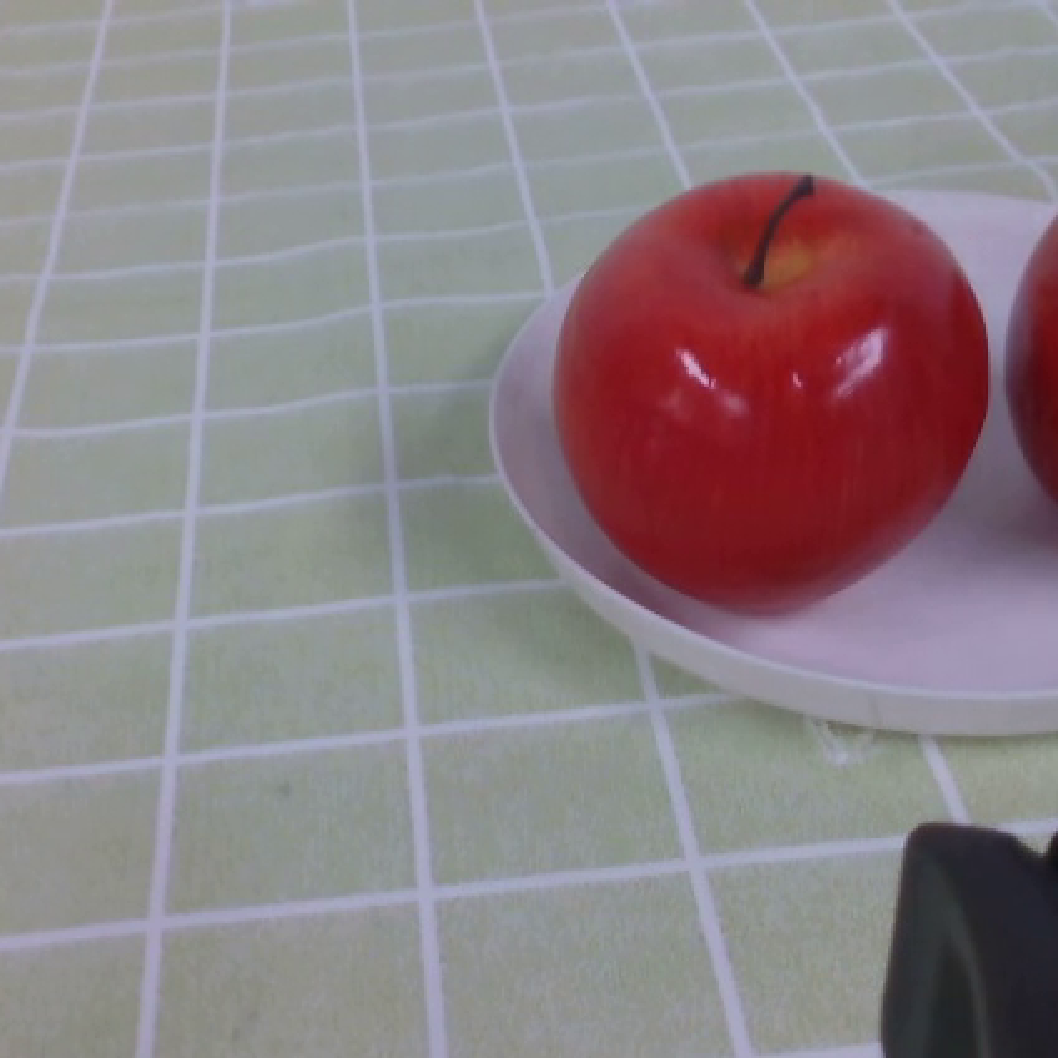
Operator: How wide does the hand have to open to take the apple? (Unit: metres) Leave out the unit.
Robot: 0.081
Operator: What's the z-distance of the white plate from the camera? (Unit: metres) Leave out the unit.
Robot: 0.296
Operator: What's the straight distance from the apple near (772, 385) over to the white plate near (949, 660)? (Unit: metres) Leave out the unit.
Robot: 0.073
